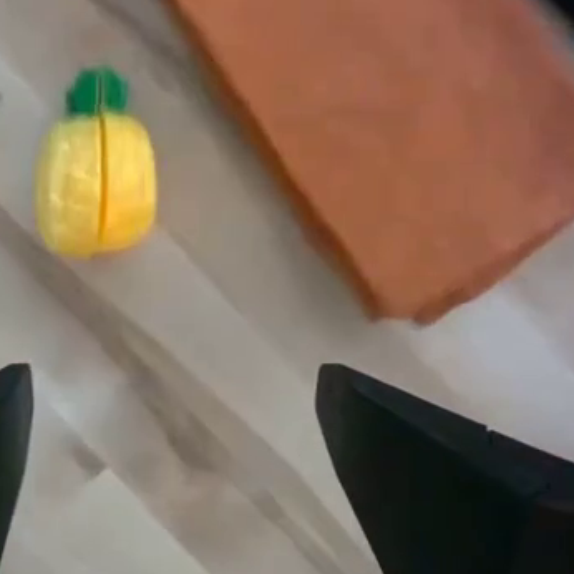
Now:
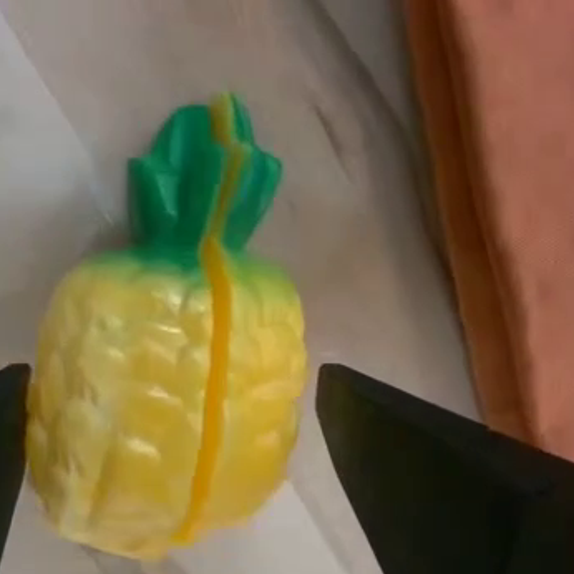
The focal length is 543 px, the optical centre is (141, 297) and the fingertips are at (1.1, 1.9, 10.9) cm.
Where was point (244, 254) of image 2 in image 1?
[122, 107]
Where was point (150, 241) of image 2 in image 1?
[78, 115]
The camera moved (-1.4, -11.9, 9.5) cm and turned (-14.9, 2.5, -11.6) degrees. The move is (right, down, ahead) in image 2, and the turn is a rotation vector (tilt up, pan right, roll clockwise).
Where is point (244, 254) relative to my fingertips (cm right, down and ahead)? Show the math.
In image 1: (122, 107)
Lens distortion: small
With the camera's turn undone = (122, 107) rotated by (14.9, -2.5, 11.6) degrees = (154, -74)
Parallax in y = -74 - 254 = -328 px
Pixels from centre = -74 - 297 = -371 px
Depth = (focal length * move down - pixels from centre * move ahead) / parallax = (543 * (-11.9) - (-371) * 9.5) / (-328) = (-6461.7 - (-3524.5)) / (-328) = -2937.2 / (-328) = 9.0 cm
Right of the camera = (x - centre x) * depth / focal length = (244 - 141) * 9.0 / 543 = 1.7 cm
Down from the camera = (y - centre y) * depth / focal length = (254 - 297) * 9.0 / 543 = -0.7 cm
From the fingertips = (right, down, depth) - fingertips = (1.7, -0.7, 9.0) - (1.1, 1.9, 10.9) = (0.6, -2.6, -1.9) cm
Between the fingers? no
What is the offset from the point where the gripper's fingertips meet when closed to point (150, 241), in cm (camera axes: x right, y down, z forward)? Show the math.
In image 1: (78, 115)
Lens distortion: small
With the camera's turn undone = (78, 115) rotated by (14.9, -2.5, 11.6) degrees = (103, -76)
Parallax in y = -76 - 241 = -317 px
Pixels from centre = -76 - 297 = -373 px
Depth = (focal length * move down - pixels from centre * move ahead) / parallax = (543 * (-11.9) - (-373) * 9.5) / (-317) = (-6461.7 - (-3543.5)) / (-317) = -2918.2 / (-317) = 9.2 cm
Right of the camera = (x - centre x) * depth / focal length = (150 - 141) * 9.2 / 543 = 0.2 cm
Down from the camera = (y - centre y) * depth / focal length = (241 - 297) * 9.2 / 543 = -0.9 cm
From the fingertips = (right, down, depth) - fingertips = (0.2, -0.9, 9.2) - (1.1, 1.9, 10.9) = (-0.9, -2.8, -1.7) cm
Between the fingers? no
